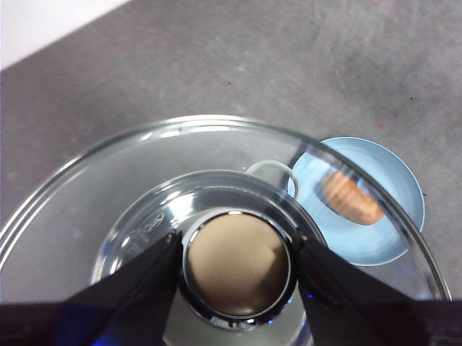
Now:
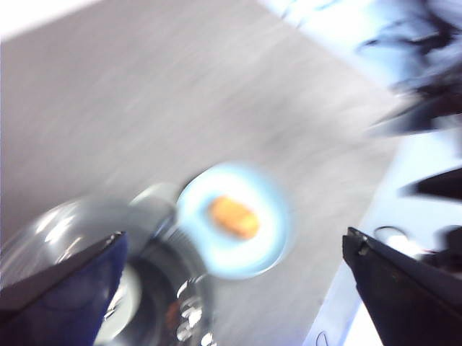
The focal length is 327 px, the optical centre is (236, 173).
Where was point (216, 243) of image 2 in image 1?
[332, 224]
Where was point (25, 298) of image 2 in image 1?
on the gripper
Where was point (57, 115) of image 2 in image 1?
[170, 84]
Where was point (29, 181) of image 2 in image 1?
[146, 149]
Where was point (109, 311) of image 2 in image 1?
on the gripper
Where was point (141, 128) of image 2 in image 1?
[250, 95]
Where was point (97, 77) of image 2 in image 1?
[207, 42]
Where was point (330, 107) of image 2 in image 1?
out of view
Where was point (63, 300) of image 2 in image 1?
on the gripper
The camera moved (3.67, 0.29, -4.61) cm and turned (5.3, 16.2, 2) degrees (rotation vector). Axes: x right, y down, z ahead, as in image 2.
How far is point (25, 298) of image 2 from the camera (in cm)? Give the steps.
In image 1: it moves with the camera, so can't triangulate
Depth by eye ≈ 6.4 cm
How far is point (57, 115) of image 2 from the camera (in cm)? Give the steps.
In image 1: (170, 84)
Lens distortion: small
Corrected for the turn = (170, 84) rotated by (-5.3, -16.2, -2) degrees = (65, 113)
Disparity in x = 65 − 57 = 8 px, too small to triangulate
Depth by eye ≈ 58.6 cm
